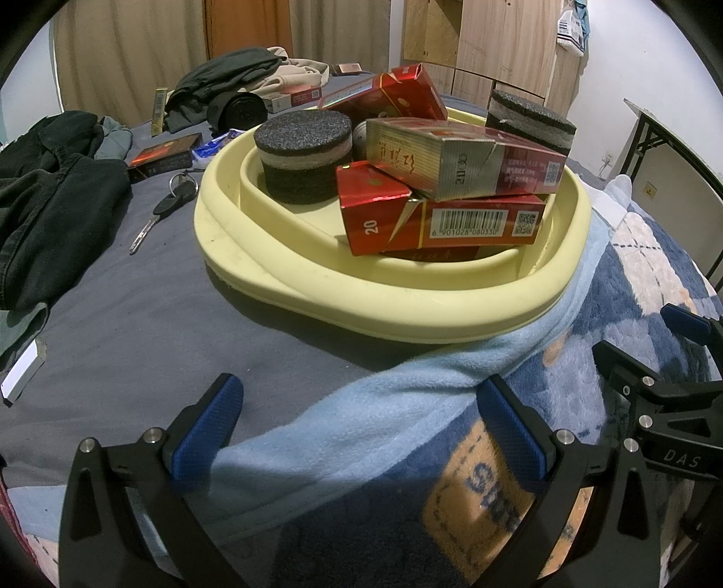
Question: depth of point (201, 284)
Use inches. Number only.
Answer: 5.7

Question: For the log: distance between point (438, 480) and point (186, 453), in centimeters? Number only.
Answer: 8.3

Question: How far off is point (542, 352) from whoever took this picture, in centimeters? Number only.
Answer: 10.6

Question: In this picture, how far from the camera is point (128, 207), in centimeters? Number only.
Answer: 20.0

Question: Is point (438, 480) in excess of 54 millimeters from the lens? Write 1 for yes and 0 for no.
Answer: 1

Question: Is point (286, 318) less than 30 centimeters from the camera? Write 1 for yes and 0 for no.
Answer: 1

